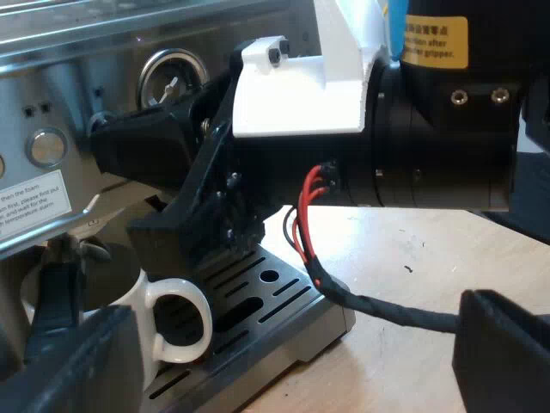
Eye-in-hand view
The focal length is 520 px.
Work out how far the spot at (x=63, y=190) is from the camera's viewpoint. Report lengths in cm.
26.0 cm
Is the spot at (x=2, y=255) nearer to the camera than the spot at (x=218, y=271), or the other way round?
The spot at (x=2, y=255)
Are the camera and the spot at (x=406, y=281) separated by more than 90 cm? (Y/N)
N
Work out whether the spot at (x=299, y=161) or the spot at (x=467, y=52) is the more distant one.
The spot at (x=299, y=161)
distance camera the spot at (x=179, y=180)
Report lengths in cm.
22.4 cm
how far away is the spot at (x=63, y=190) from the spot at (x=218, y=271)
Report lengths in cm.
25.9 cm
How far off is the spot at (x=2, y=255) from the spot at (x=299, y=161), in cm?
15.7 cm
